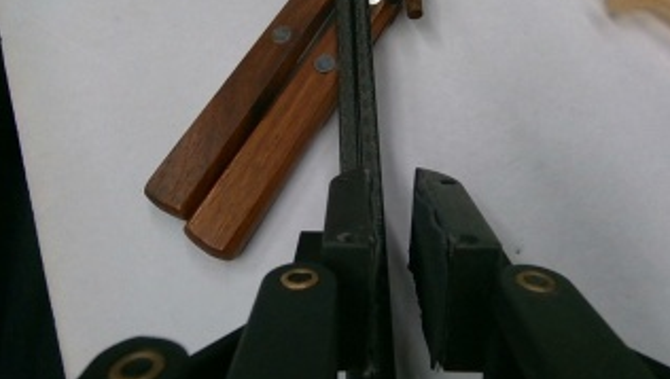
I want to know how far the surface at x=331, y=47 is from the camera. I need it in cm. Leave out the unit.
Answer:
13.4
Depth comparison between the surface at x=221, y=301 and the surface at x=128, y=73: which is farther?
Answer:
surface at x=128, y=73
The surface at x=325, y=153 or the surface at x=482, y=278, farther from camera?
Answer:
surface at x=325, y=153
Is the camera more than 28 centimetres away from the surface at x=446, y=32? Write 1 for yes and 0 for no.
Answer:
0
